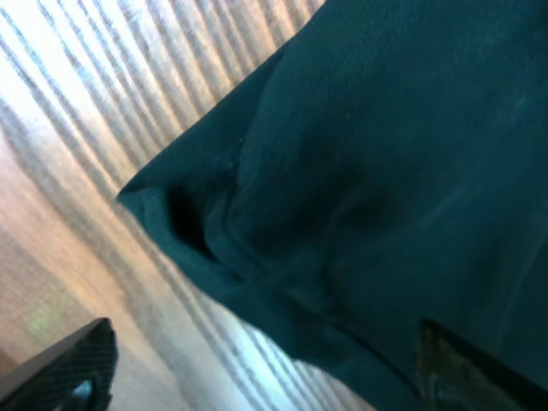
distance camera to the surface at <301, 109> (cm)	12
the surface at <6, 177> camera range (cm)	14
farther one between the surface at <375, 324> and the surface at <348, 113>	surface at <375, 324>
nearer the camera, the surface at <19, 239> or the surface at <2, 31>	surface at <2, 31>
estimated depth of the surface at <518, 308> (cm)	16
